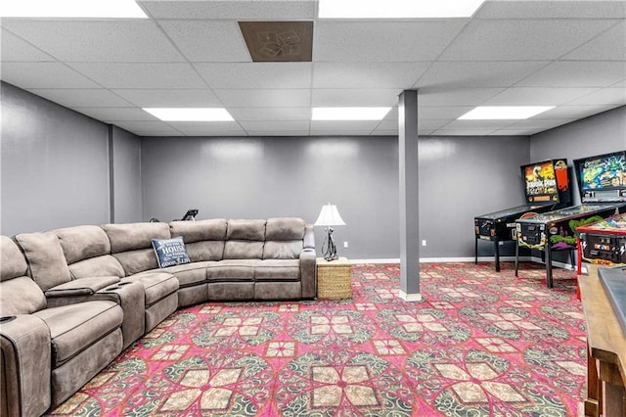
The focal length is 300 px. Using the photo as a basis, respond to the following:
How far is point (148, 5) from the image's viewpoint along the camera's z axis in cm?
204

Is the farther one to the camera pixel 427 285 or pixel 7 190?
pixel 427 285

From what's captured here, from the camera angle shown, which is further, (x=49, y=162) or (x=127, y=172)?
(x=127, y=172)

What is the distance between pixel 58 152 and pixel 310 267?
3.66 metres

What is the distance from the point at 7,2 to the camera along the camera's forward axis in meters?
2.00

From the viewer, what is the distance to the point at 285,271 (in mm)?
3811

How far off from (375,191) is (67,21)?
202 inches

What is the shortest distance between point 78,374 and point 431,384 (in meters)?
2.34

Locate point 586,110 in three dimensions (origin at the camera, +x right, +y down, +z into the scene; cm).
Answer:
(413, -149, 448)

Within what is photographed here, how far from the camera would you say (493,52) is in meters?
2.76

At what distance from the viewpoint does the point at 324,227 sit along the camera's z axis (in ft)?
20.1

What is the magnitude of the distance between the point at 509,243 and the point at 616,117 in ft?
9.22

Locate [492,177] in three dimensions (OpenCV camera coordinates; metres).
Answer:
(3.77, -0.65, 6.24)

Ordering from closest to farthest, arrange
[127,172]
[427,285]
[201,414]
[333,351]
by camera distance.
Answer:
1. [201,414]
2. [333,351]
3. [427,285]
4. [127,172]

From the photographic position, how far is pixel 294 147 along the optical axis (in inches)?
239

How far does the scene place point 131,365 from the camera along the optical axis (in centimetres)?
229

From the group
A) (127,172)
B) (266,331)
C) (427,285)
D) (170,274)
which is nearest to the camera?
(266,331)

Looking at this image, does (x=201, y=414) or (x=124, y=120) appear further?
(x=124, y=120)

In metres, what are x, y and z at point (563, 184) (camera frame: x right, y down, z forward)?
(4.27, -0.41, 5.05)

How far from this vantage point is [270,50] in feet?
8.68

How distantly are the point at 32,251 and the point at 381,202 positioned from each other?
5.28 metres

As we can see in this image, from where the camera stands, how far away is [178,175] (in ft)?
19.7

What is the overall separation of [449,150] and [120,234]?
19.8 feet
